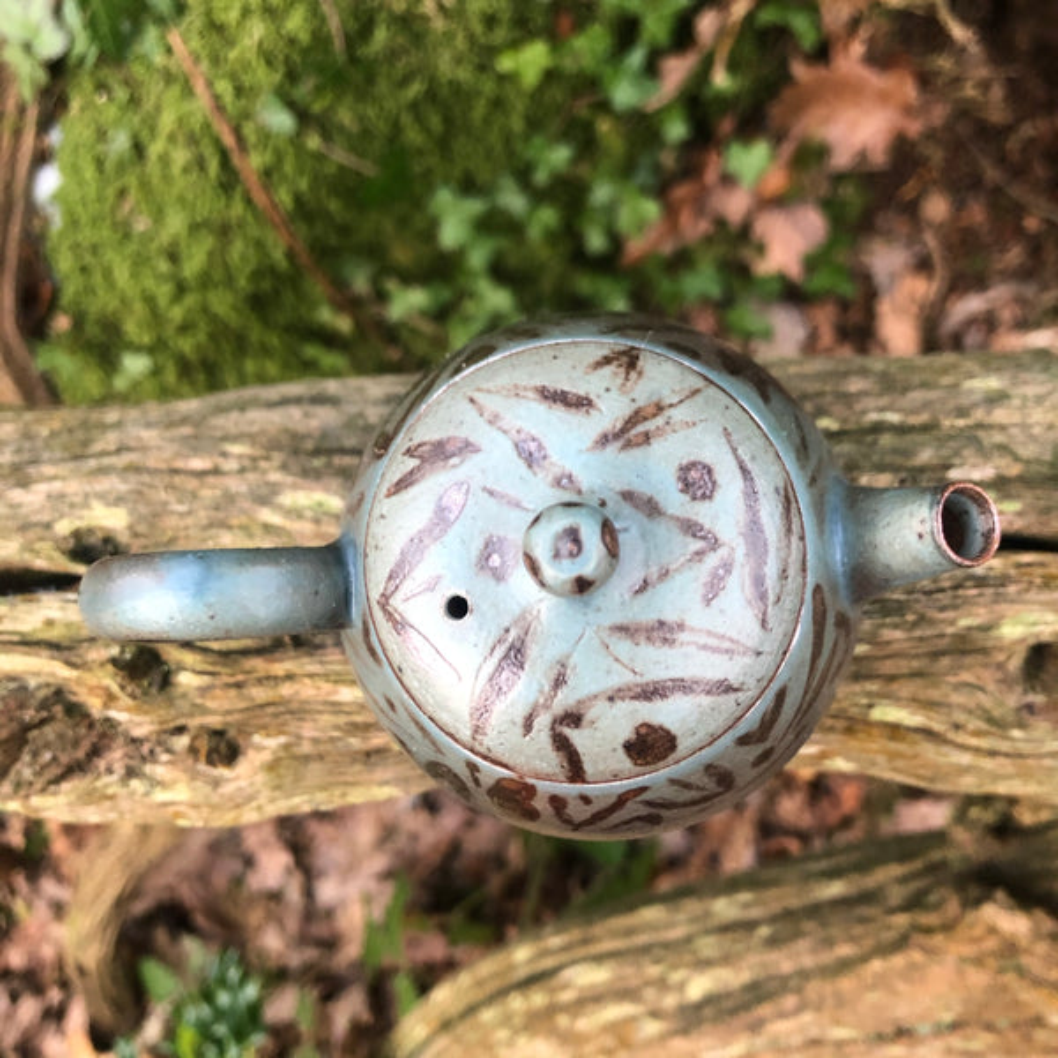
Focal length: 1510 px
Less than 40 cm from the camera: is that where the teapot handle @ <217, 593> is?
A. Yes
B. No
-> A
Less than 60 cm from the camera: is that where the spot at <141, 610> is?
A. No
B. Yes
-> B
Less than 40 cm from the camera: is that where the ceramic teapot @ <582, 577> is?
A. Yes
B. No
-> A
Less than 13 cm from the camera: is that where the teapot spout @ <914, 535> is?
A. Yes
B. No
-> B
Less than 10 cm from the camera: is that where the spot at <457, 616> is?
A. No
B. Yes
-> A
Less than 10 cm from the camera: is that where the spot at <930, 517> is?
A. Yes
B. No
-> B
